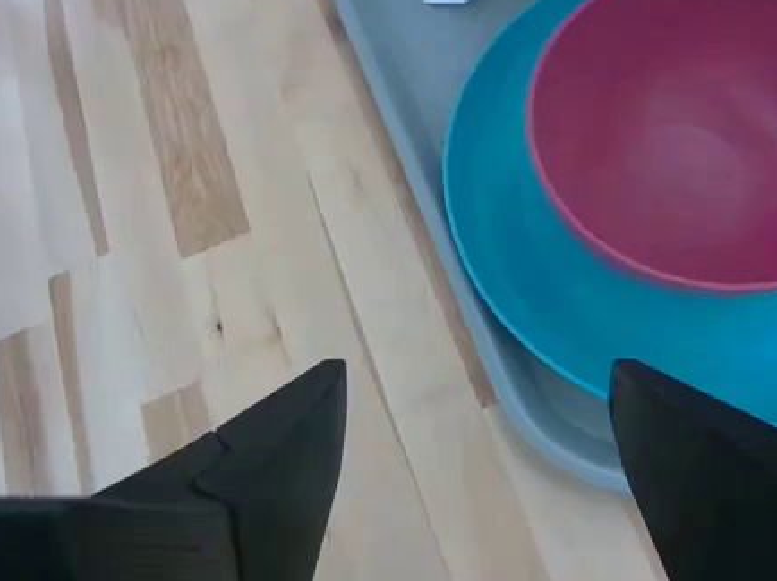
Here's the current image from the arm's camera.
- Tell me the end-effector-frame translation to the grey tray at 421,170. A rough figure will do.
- left 1 centimetre; up 0 centimetres; forward 22 centimetres
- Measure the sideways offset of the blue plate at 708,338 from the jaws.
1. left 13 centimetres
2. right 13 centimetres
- 2. right 13 centimetres
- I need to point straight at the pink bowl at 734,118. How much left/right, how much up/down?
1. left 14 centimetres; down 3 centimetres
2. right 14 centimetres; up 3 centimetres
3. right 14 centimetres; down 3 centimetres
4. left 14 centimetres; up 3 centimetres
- 2. right 14 centimetres; up 3 centimetres
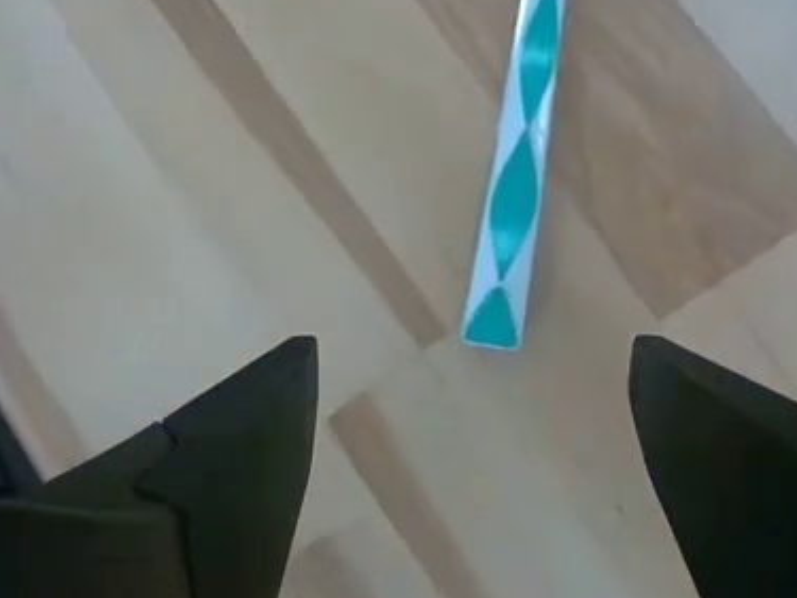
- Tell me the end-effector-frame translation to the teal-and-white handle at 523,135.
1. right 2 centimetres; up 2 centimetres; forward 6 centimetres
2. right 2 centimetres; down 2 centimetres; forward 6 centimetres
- 1. right 2 centimetres; up 2 centimetres; forward 6 centimetres
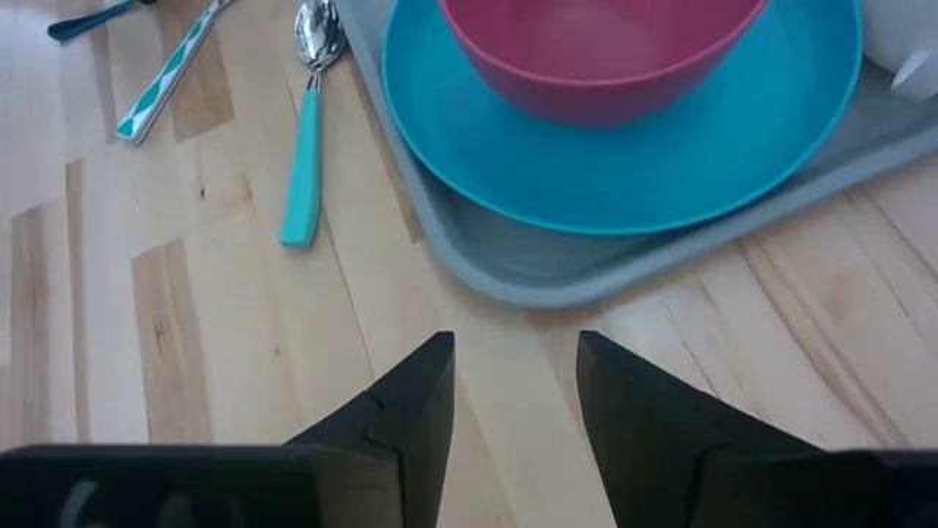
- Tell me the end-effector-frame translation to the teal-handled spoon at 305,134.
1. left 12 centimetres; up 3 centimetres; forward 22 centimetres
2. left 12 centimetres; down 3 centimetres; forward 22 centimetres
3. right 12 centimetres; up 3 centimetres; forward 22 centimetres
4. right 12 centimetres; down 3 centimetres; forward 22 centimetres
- 1. left 12 centimetres; up 3 centimetres; forward 22 centimetres
